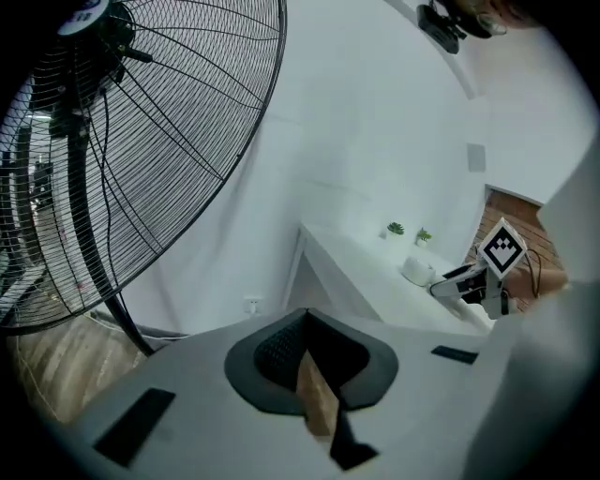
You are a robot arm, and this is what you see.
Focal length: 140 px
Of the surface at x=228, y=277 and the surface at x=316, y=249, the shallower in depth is the surface at x=316, y=249.
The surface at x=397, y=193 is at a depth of 52 cm.
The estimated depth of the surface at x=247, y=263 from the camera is 46 cm.
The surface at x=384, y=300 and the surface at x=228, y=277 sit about 47 cm from each other.
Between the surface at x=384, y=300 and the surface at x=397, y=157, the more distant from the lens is the surface at x=397, y=157.
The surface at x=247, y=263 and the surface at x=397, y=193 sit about 66 cm from each other.
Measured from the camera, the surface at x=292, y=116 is 32 cm away.
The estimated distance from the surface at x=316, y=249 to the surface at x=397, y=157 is 50 cm.
